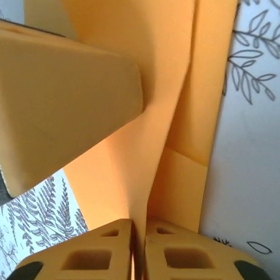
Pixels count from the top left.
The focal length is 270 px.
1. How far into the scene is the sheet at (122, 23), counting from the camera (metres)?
0.077 metres.
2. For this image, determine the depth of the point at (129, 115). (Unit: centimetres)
7.2 centimetres.
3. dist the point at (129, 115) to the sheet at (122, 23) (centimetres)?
2.8 centimetres.
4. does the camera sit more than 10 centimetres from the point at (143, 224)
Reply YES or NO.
NO.
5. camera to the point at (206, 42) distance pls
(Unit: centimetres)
6.3 centimetres.
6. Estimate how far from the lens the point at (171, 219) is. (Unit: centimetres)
8.6 centimetres.
